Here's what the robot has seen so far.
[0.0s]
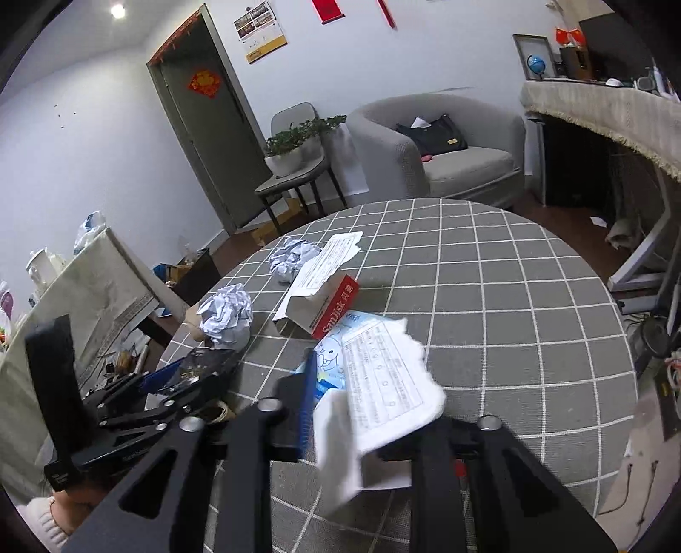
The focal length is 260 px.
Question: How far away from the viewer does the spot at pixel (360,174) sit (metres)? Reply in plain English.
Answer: The spot at pixel (360,174) lies at roughly 1.609 m from the camera.

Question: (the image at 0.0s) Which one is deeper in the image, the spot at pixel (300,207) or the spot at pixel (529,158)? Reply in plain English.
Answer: When the spot at pixel (529,158) and the spot at pixel (300,207) are compared by camera distance, the farther is the spot at pixel (300,207).

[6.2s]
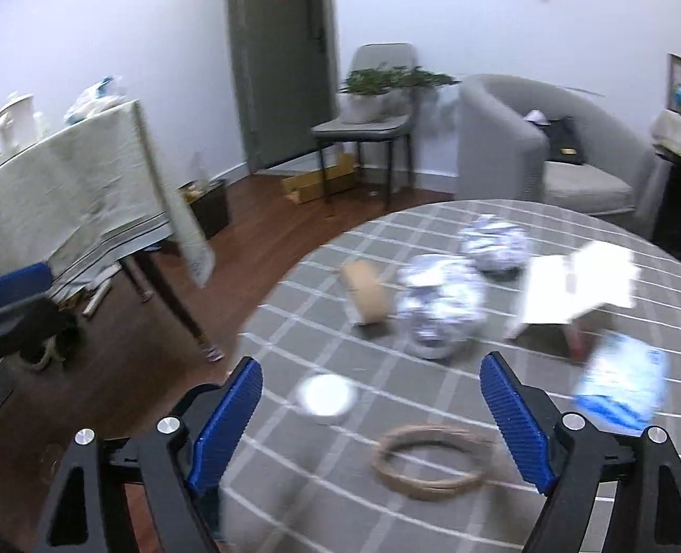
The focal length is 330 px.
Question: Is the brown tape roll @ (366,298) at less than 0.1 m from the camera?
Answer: no

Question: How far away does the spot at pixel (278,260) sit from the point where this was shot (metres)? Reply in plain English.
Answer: The picture puts the spot at pixel (278,260) at a depth of 1.293 m.

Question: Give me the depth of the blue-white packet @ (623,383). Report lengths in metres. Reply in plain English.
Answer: The camera is separated from the blue-white packet @ (623,383) by 0.129 m.

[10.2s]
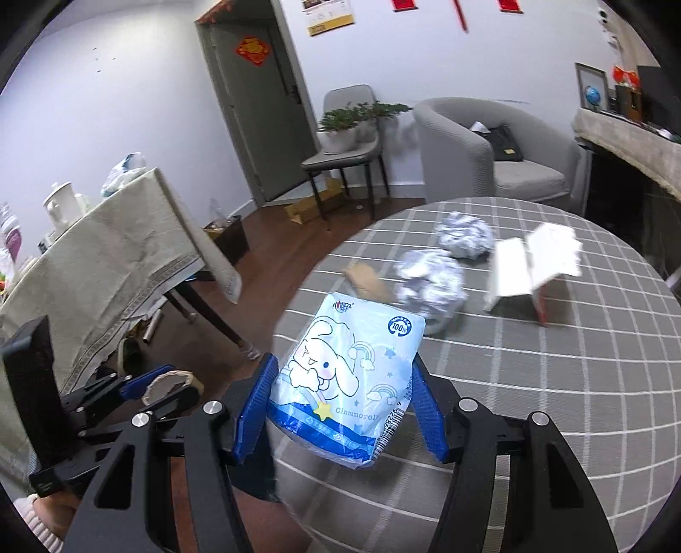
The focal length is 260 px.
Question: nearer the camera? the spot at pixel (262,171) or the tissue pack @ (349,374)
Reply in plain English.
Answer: In the depth comparison of the spot at pixel (262,171) and the tissue pack @ (349,374), the closer one is the tissue pack @ (349,374).

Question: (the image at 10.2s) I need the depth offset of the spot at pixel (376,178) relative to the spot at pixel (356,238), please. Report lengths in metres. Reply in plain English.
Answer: The spot at pixel (376,178) is more remote from the camera than the spot at pixel (356,238) by 1.316 m.

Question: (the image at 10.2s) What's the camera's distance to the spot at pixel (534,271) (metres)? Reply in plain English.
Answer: The distance between the lens and the spot at pixel (534,271) is 0.165 m.

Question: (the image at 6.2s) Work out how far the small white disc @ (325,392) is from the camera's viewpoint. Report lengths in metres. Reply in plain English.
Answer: The range from the camera to the small white disc @ (325,392) is 0.177 m.

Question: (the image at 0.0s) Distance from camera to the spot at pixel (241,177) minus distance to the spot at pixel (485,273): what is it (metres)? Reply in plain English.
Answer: The depth of the spot at pixel (241,177) exceeds that of the spot at pixel (485,273) by 2.156 m.

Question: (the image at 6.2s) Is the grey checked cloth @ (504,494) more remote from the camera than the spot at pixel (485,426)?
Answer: no

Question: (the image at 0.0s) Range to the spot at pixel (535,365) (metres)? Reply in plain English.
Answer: The picture puts the spot at pixel (535,365) at a depth of 0.127 m.

